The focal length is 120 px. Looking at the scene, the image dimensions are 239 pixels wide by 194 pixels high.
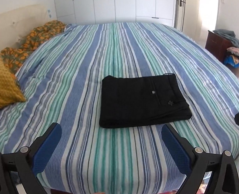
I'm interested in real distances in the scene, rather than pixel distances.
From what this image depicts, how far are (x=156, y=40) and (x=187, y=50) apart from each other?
0.936 feet

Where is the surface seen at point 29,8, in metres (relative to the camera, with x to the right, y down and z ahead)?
(-1.033, -1.013, 0.801)

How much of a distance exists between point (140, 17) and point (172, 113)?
7.639ft

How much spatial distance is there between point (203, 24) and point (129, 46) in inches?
119.51

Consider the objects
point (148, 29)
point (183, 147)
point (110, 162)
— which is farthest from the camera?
point (148, 29)

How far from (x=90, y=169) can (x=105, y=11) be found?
247.3 centimetres

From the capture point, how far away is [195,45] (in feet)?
3.061

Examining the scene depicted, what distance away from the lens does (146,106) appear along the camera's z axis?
41.2 cm

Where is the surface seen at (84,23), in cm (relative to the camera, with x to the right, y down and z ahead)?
(-69.7, -148.3, 203.8)

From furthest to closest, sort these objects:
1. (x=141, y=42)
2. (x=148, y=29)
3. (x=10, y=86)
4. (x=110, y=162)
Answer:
(x=148, y=29)
(x=141, y=42)
(x=10, y=86)
(x=110, y=162)

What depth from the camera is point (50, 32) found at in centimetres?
98.2

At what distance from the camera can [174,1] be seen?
1.711 meters

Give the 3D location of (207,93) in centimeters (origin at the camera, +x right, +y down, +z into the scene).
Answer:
(43.1, -1.1, 47.2)

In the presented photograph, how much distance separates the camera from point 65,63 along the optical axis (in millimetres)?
665

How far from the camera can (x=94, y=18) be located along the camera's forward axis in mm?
1983

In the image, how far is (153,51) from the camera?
77.5 cm

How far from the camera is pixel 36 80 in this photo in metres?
0.560

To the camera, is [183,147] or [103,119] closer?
[183,147]

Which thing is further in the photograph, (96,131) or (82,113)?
(82,113)

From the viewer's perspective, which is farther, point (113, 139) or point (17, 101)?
point (17, 101)

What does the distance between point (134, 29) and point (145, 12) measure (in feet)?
3.995

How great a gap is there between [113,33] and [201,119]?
1107mm

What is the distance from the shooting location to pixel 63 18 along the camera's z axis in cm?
188.3
